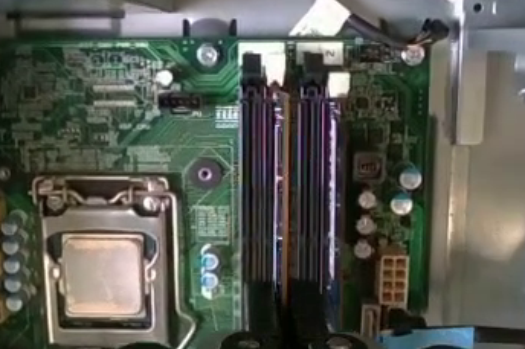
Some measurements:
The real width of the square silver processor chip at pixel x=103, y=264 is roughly 3.0 centimeters.
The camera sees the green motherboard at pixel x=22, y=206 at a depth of 22.3 centimeters.
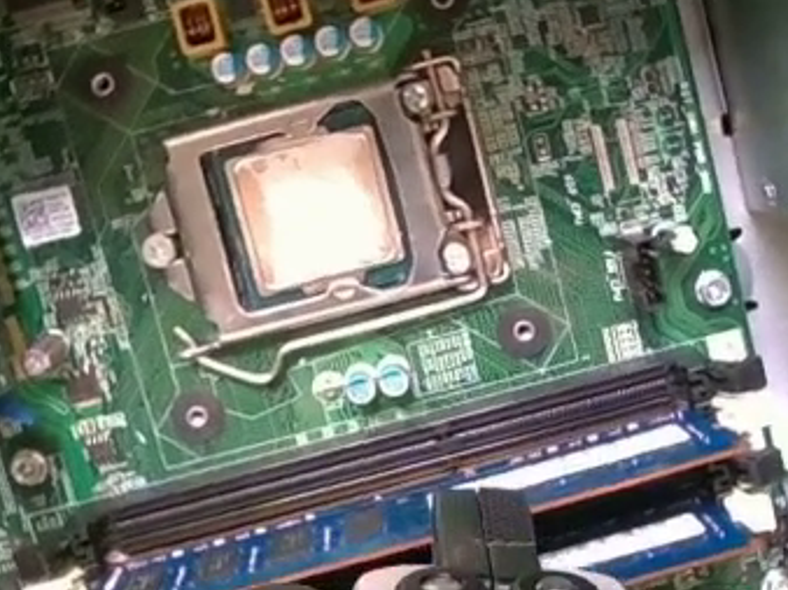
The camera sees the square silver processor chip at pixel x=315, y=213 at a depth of 19.6 centimeters.
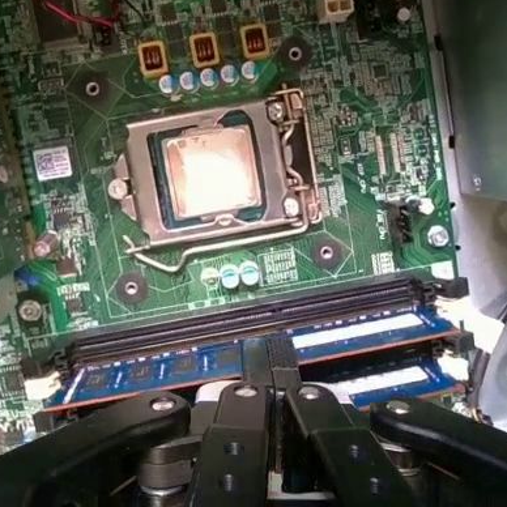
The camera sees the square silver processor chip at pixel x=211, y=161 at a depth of 18.7 centimeters.
